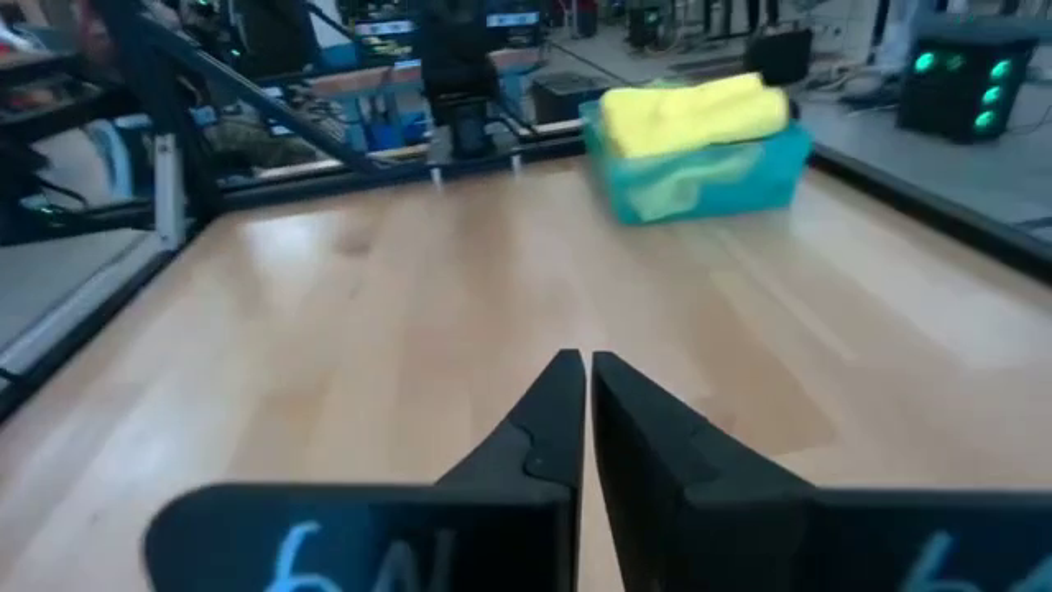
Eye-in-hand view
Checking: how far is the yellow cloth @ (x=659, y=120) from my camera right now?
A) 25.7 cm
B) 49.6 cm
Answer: B
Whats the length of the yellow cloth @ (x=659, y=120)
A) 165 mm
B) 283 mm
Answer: A
